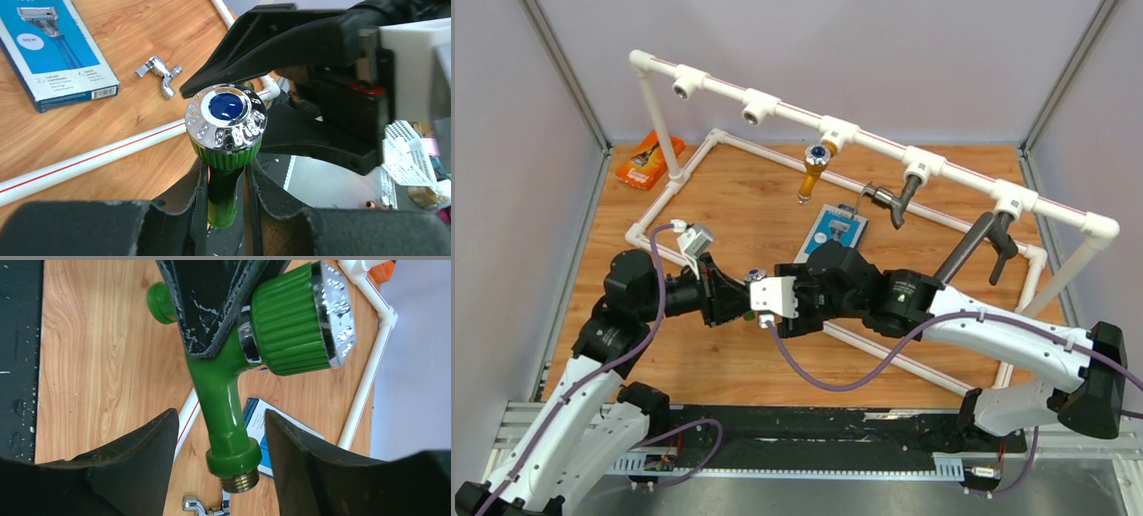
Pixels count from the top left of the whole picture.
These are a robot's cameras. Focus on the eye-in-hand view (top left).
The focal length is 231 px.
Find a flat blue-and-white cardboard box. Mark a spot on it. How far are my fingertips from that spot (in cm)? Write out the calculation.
Where the fingertips would meet: at (227, 157), depth ≈ 14.9 cm
Flat blue-and-white cardboard box: at (52, 53), depth ≈ 33.4 cm
Forward = object depth - fingertip depth = 33.4 - 14.9 = 18.5 cm
Right of the fingertips ≈ -25.8 cm
Down from the fingertips ≈ -13.1 cm
Straight-line distance = sqrt(forward^2 + right^2 + down^2) = sqrt(18.5^2 + (-25.8)^2 + (-13.1)^2) = 34.3 cm
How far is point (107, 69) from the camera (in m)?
0.37
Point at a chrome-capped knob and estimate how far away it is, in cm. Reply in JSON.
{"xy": [227, 123], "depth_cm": 9.8}
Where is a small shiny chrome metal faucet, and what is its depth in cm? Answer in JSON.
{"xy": [160, 72], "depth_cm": 44.3}
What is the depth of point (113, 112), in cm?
37.7
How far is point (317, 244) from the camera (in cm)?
3.6
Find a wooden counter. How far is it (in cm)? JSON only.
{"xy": [133, 32], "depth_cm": 46.9}
